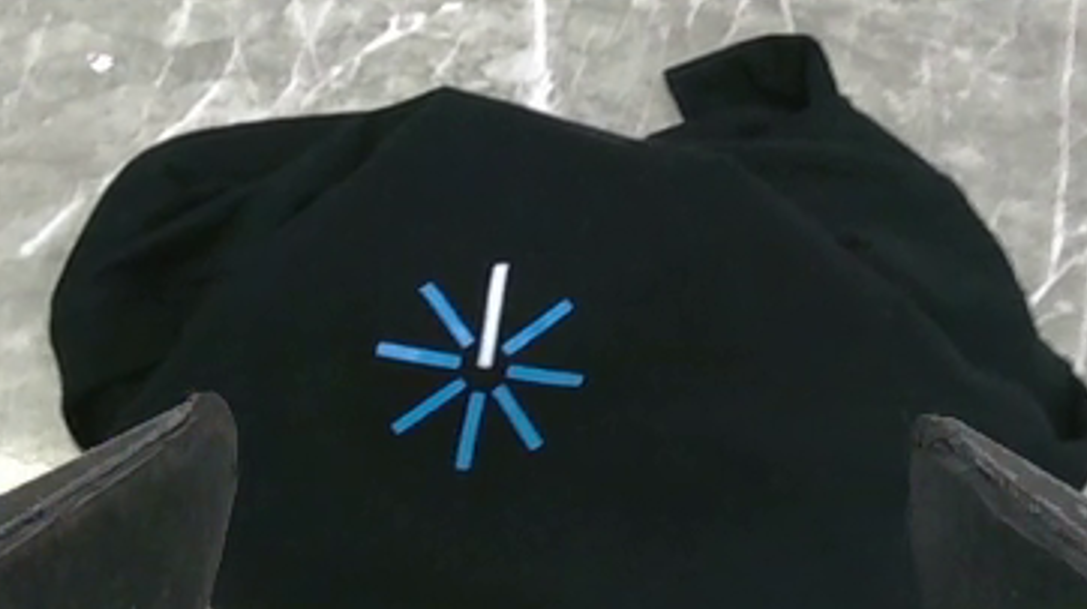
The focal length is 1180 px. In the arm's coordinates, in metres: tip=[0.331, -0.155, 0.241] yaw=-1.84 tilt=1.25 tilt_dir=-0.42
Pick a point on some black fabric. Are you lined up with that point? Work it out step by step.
Black fabric: at (662, 604)
Where the gripper would land, going straight down: (321, 569)
Offset right in the image ≈ 0.087 m
Offset up in the image ≈ -0.006 m
Image right, in the arm's axes = (cos(yaw), sin(yaw)) = (cos(-1.84), sin(-1.84)) = (-0.266, -0.964)
Image up, in the arm's axes = (-sin(yaw), cos(yaw)) = (0.964, -0.266)
Move = offset right × image right + offset up × image up = 0.087 × (-0.266, -0.964) + (-0.006) × (0.964, -0.266) = (-0.029, -0.082) m
Goal = tip + move = (0.331, -0.155) + (-0.029, -0.082) = (0.302, -0.237) m
Distance to move = √((-0.029)² + (-0.082)²) = 0.087 m
Lined up (within 0.02 m)? 0.087 ≥ 0.02, so no
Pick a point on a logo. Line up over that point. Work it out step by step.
Logo: at (487, 352)
Where the gripper would land, going straight down: (321, 569)
Offset right in the image ≈ 0.032 m
Offset up in the image ≈ 0.053 m
Image right, in the arm's axes = (cos(yaw), sin(yaw)) = (cos(-1.84), sin(-1.84)) = (-0.266, -0.964)
Image up, in the arm's axes = (-sin(yaw), cos(yaw)) = (0.964, -0.266)
Move = offset right × image right + offset up × image up = 0.032 × (-0.266, -0.964) + 0.053 × (0.964, -0.266) = (0.043, -0.045) m
Goal = tip + move = (0.331, -0.155) + (0.043, -0.045) = (0.374, -0.200) m
Distance to move = √(0.043² + (-0.045)²) = 0.062 m
Lined up before the move (within 0.02 m)? 0.062 ≥ 0.02, so no
